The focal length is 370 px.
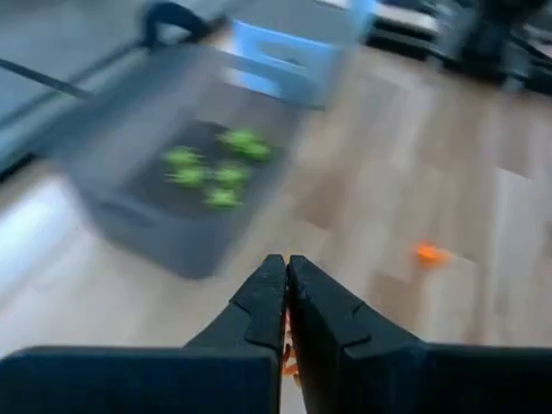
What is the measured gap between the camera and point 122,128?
325mm

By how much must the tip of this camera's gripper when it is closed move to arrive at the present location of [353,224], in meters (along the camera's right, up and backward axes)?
(0.065, 0.004, -0.229)

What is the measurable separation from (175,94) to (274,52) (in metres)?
0.12

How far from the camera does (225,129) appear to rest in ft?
1.33

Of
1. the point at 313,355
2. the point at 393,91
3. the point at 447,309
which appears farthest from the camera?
the point at 393,91

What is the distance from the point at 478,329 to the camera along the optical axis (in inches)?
11.11

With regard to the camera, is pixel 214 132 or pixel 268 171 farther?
pixel 214 132

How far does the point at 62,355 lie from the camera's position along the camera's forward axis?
3.3 centimetres

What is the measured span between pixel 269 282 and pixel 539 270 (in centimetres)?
33.3

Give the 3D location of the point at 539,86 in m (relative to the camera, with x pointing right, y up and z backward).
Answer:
(0.362, 0.165, -0.530)

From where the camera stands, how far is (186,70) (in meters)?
0.36

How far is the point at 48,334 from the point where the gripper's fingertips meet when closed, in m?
0.22

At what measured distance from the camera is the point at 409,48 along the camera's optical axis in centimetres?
57.4

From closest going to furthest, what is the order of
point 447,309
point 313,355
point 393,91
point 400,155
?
point 313,355
point 447,309
point 400,155
point 393,91

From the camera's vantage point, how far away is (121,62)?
7.284 ft

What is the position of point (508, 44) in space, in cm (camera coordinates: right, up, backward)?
(31.7, 22.2, -52.4)

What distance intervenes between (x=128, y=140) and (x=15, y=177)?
0.11m

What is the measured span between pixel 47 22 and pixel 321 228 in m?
3.00

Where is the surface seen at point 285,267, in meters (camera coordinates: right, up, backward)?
(0.002, -0.016, -0.096)

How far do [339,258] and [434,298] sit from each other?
0.08 metres

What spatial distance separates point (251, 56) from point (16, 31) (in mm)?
2767

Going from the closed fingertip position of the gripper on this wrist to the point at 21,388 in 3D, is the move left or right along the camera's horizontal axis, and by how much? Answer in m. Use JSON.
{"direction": "left", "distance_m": 0.028}

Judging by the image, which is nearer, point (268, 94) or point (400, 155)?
point (400, 155)

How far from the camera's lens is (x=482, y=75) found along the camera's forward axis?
54.0 centimetres

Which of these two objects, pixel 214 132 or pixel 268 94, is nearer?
pixel 214 132

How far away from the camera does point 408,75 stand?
21.20 inches

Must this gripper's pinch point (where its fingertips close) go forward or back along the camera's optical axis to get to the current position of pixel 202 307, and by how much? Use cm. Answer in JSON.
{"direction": "forward", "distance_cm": 15.9}
